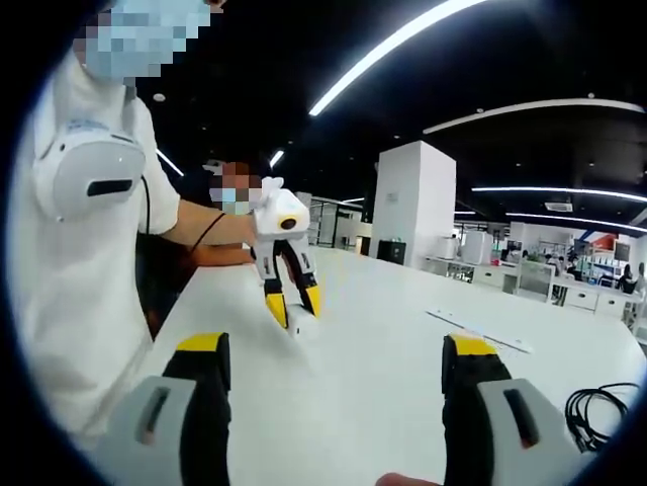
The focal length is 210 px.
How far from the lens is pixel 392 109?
2.506 m

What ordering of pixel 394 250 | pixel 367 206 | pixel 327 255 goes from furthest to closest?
pixel 367 206 → pixel 394 250 → pixel 327 255

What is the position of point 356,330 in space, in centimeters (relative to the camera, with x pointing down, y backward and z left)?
(15.7, -37.6, -3.7)

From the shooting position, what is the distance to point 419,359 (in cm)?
27.8

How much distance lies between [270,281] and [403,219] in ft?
10.357

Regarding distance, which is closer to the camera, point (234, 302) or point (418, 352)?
point (418, 352)

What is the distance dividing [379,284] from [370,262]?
1.893ft

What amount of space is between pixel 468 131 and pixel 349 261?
9.613 ft

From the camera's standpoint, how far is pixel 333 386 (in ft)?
0.689

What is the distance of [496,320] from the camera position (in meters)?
0.425

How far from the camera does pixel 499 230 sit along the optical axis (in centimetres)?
386.6

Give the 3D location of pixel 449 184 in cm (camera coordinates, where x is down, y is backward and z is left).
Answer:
(-108.5, -328.5, -199.0)

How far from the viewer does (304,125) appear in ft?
10.726

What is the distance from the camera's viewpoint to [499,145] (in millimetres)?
2437

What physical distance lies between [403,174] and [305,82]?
208.9 centimetres

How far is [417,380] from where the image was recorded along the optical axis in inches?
8.87

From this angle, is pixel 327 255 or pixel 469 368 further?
pixel 327 255

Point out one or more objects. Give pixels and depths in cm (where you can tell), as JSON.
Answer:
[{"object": "cable", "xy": [596, 410]}, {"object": "strip", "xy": [475, 330], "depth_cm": 37.7}, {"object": "adapter", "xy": [300, 326], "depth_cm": 25.7}]
